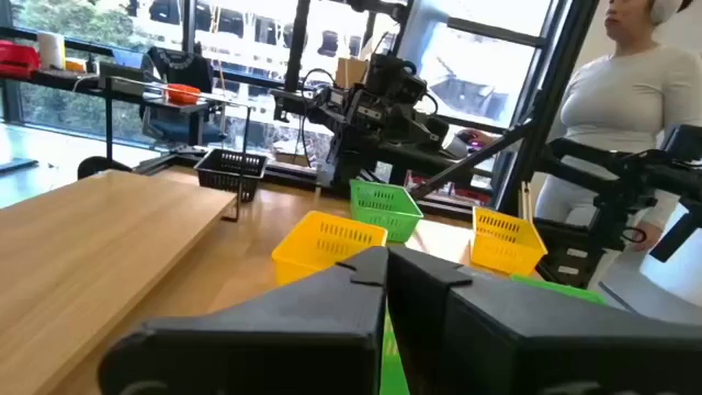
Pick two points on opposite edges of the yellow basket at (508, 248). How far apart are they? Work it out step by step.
True span ≈ 11.2 cm
Edges: (474, 234), (543, 254)
Apparent span = √((543 − 474)² + (254 − 234)²) = 72 px
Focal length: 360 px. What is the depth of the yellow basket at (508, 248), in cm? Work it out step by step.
Depth = focal length × true span ÷ apparent span = 360 × 11.2 ÷ 72 = 56.0 cm
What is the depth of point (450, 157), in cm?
120.6
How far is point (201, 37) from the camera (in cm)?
296.4
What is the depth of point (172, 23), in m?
2.880
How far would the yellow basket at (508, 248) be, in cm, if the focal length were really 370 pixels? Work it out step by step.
Depth = focal length × true span ÷ apparent span = 370 × 11.2 ÷ 72 = 57.6 cm
